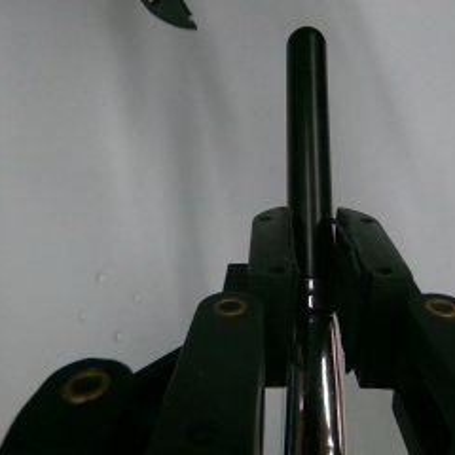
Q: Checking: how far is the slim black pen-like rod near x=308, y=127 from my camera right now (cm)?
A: I'd estimate 9.5 cm.
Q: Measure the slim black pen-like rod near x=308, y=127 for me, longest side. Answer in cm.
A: I'd put the slim black pen-like rod near x=308, y=127 at 5.9 cm.
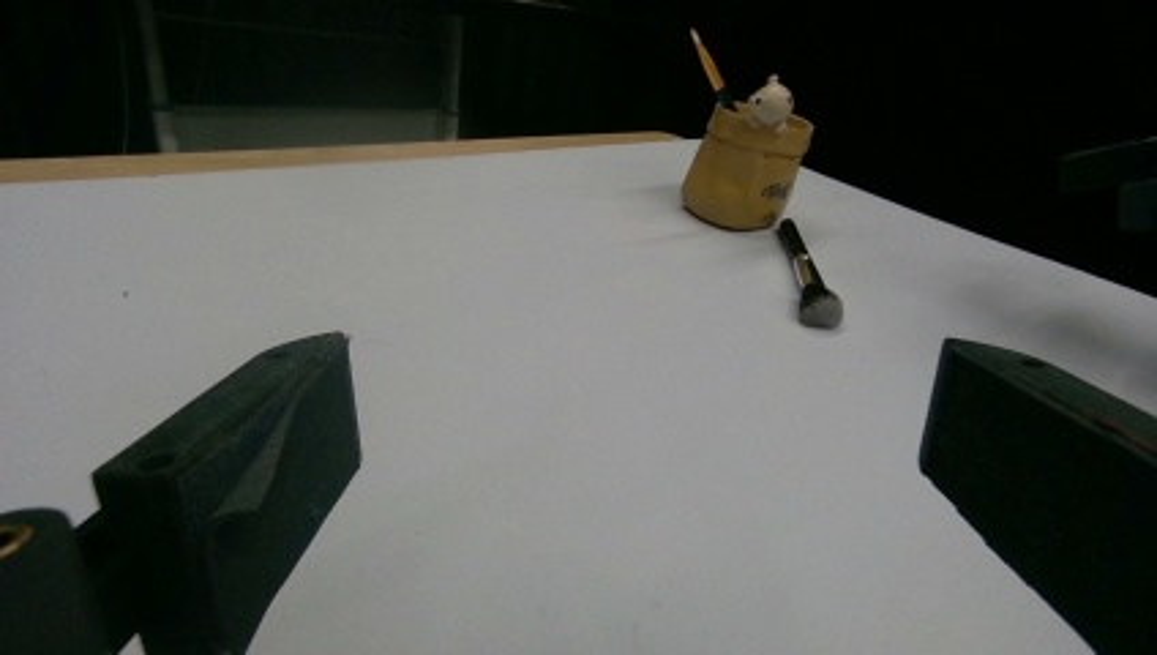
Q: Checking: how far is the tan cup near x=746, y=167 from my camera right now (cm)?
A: I'd estimate 41.5 cm.
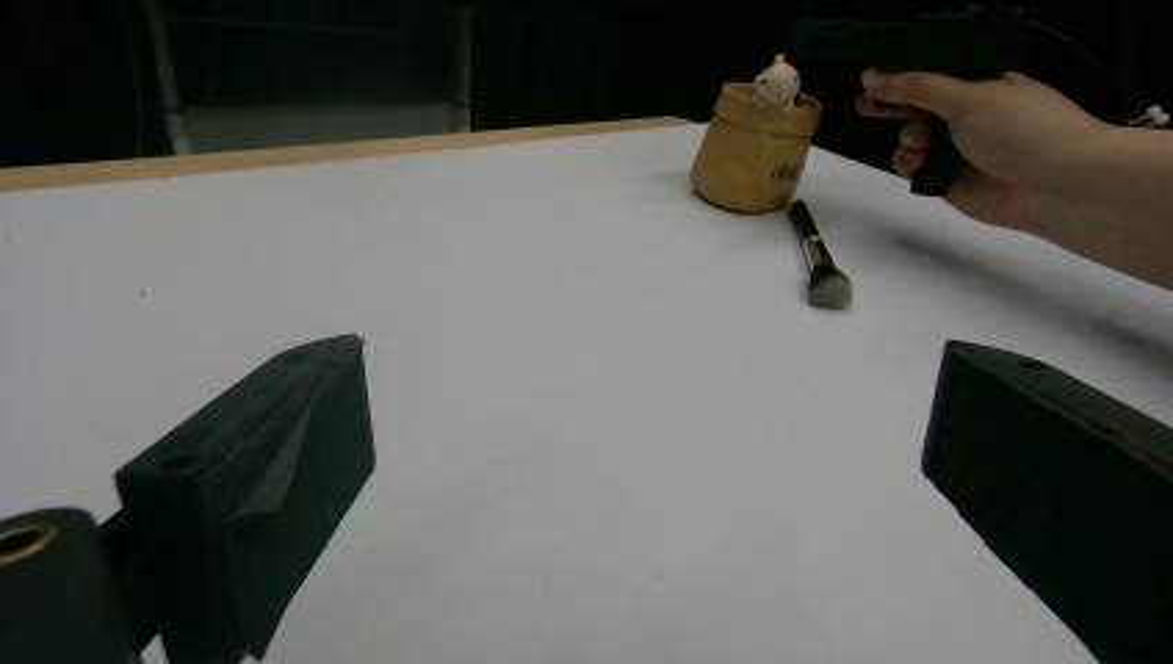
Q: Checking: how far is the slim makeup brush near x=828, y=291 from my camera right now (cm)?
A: I'd estimate 33.2 cm.
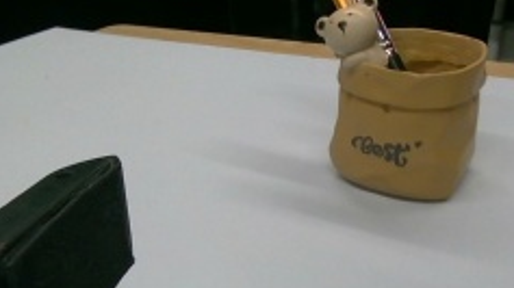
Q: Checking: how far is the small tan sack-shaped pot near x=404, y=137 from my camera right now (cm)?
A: I'd estimate 24.0 cm.
